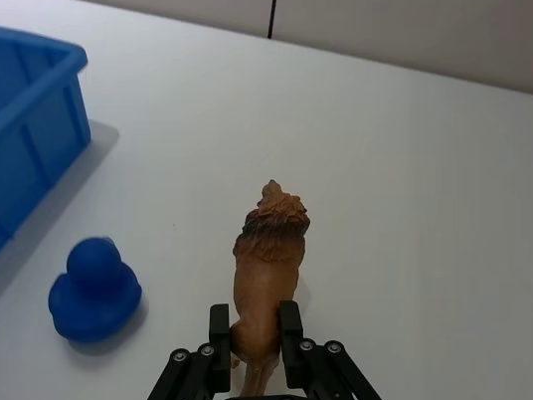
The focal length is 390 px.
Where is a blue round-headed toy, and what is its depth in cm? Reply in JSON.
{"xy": [92, 299], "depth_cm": 19.2}
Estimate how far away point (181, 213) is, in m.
0.277
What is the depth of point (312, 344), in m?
0.148
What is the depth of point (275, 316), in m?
0.164
